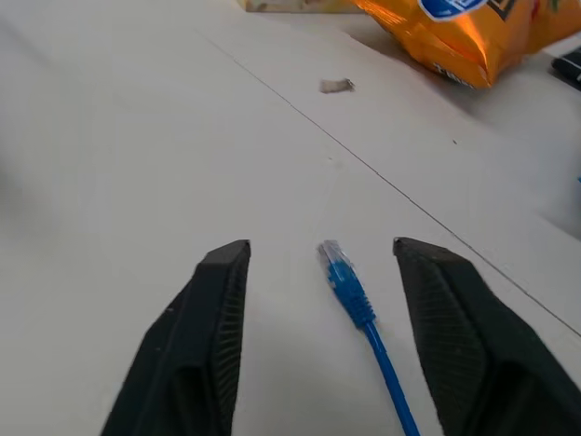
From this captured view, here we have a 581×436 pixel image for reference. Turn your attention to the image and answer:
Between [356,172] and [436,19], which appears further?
[436,19]

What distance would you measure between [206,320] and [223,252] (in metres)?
0.024

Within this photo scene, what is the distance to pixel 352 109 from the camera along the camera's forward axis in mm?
292

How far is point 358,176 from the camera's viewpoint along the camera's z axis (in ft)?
0.784

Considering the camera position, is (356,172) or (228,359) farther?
(356,172)

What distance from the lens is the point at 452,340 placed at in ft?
0.225

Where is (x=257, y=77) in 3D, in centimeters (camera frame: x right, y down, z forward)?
(-2.7, -11.3, 29.6)

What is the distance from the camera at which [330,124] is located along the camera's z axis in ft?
0.892

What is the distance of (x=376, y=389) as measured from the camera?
0.139m

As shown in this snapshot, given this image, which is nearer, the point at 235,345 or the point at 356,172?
the point at 235,345

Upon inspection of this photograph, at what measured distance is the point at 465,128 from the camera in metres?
0.310

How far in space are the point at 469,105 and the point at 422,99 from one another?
0.156 ft

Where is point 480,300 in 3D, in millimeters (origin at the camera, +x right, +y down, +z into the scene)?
(35, 15, 67)

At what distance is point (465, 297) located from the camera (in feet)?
0.221

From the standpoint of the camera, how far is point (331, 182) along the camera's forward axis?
230 mm

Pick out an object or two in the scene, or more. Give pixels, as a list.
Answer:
- blue Ethernet cable (350, 292)

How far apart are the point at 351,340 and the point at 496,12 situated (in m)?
0.324

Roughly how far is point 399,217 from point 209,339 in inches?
7.10
